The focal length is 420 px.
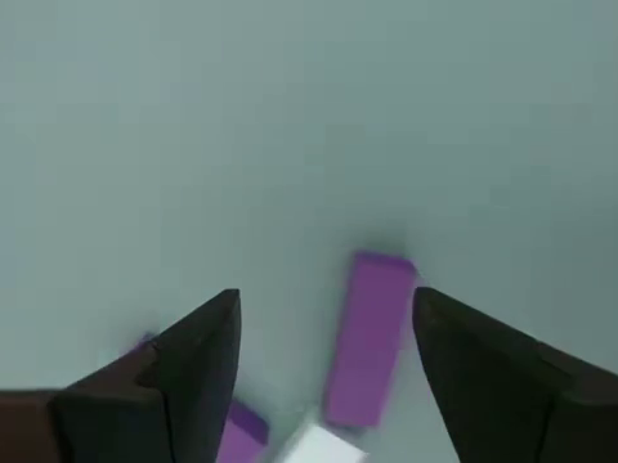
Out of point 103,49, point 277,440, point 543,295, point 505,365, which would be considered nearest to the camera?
point 505,365

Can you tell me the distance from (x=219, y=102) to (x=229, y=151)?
1.9cm

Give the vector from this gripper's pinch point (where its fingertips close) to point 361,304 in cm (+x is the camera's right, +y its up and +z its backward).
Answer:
(1.6, -1.0, -5.8)

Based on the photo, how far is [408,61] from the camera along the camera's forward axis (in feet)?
0.496

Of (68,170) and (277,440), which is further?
(277,440)

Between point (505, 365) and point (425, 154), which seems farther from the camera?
point (425, 154)

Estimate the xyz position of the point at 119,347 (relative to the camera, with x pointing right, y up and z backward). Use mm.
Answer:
(-88, -54, -188)

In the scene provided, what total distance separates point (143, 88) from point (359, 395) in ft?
0.499

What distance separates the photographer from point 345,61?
15.2 cm

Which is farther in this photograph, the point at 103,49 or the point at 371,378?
the point at 371,378

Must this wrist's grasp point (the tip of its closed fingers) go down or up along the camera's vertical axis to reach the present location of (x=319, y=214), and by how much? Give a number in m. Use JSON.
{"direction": "up", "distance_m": 0.026}

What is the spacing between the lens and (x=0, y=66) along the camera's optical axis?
0.154m

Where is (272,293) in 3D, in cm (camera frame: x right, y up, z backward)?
(-1.6, -2.7, -17.9)

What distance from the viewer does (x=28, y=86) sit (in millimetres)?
156

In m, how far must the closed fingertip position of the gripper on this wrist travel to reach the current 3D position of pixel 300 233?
0.065

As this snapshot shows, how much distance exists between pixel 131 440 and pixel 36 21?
167mm

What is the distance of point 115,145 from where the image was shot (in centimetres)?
16.2

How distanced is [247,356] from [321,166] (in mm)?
92

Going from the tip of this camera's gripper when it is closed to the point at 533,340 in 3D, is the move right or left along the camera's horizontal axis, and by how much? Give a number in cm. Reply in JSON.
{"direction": "right", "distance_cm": 3.7}

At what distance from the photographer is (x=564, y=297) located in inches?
6.83

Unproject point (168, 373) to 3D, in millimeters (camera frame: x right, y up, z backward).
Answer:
(-21, -21, -61)

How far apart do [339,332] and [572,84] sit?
5.07 inches

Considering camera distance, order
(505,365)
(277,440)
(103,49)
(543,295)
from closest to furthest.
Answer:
(505,365), (103,49), (543,295), (277,440)

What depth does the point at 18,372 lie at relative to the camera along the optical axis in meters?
0.193

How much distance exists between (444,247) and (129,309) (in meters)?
0.139

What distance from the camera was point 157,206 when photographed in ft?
0.554

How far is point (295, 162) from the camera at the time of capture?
0.163 meters
